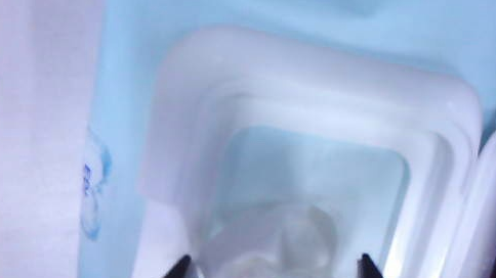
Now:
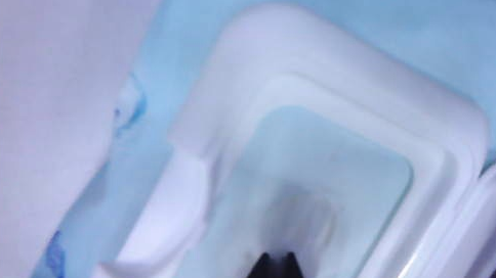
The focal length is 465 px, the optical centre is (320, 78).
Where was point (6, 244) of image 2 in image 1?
out of view
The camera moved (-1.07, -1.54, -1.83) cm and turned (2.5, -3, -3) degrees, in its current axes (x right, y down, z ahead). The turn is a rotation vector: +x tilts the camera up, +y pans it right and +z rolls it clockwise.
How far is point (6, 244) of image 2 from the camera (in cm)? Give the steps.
Same point in image 1: out of view, so can't triangulate
Depth ≈ 19.0 cm
